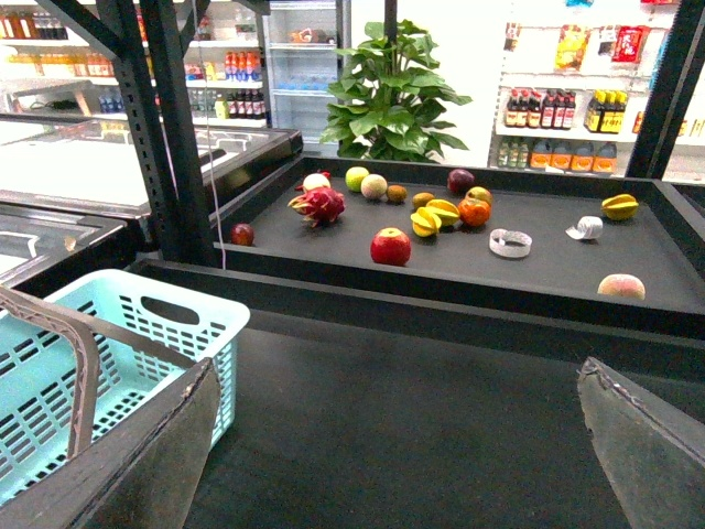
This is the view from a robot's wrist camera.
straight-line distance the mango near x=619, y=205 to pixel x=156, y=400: 134.1 cm
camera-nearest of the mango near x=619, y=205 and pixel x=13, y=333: Pixel x=13, y=333
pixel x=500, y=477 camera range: 55.1 cm
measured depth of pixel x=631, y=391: 8.3 cm
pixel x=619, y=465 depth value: 8.5 cm
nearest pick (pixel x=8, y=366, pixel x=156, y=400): Pixel x=156, y=400
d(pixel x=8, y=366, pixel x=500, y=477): 61.7 cm
